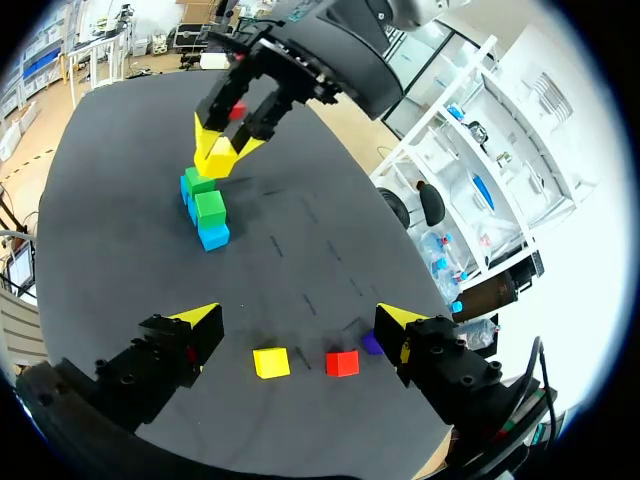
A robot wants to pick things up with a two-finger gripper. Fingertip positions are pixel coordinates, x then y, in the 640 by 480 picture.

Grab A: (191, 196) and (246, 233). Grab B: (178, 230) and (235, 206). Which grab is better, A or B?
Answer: B

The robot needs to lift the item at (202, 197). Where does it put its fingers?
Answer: [[189, 229], [230, 216]]

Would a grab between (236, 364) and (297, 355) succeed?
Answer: Yes

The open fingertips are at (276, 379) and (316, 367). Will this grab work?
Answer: No

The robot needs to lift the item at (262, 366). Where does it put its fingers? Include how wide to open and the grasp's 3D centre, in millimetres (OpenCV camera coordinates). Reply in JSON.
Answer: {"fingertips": [[245, 364], [289, 357]], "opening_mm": 52, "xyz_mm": [-43, 142, 201]}

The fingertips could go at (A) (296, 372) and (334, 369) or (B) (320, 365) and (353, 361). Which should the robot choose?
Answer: B

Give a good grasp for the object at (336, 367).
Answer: [[325, 343], [347, 381]]

